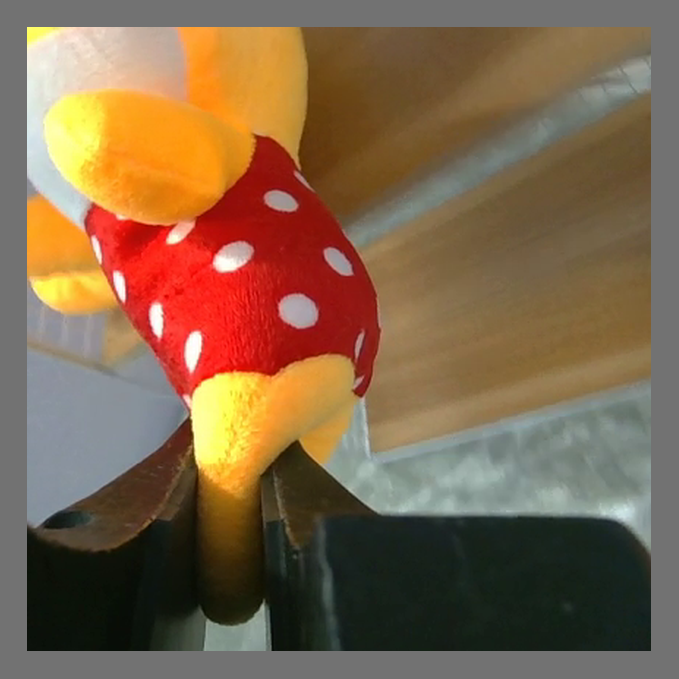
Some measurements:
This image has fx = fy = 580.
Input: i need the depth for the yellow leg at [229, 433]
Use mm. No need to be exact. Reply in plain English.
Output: 102 mm, roughly.
